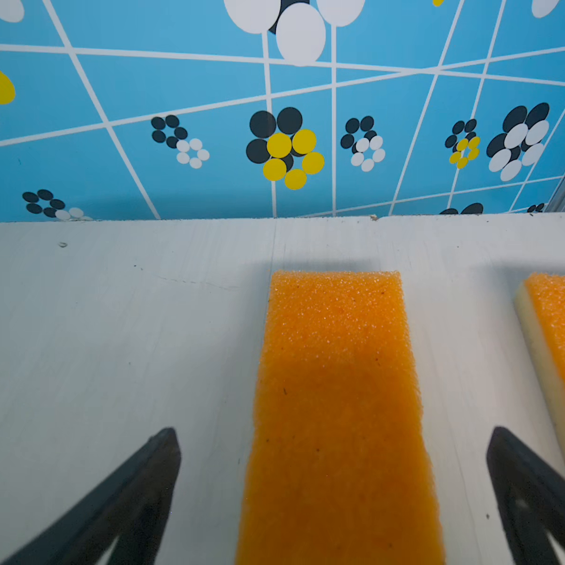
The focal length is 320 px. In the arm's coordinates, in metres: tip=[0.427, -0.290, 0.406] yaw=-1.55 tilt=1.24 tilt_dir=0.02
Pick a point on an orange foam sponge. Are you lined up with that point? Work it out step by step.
Orange foam sponge: pixel (341, 499)
Where the gripper would land if lowered straight down: (327, 470)
Error right in the image ~ 0.005 m
Error up in the image ~ -0.008 m
Image right, in the arm's axes = (cos(yaw), sin(yaw)) = (cos(-1.55), sin(-1.55)) = (0.021, -1.000)
Image up, in the arm's axes = (-sin(yaw), cos(yaw)) = (1.000, 0.021)
Move = error right * image right + error up * image up = 0.005 * (0.021, -1.000) + (-0.008) * (1.000, 0.021) = (-0.008, -0.005) m
New position = tip + move = (0.427, -0.290) + (-0.008, -0.005) = (0.419, -0.295) m
Distance to move = sqrt((-0.008)**2 + (-0.005)**2) = 0.009 m
Lined up (within 0.02 m)? 0.009 < 0.02, so yes
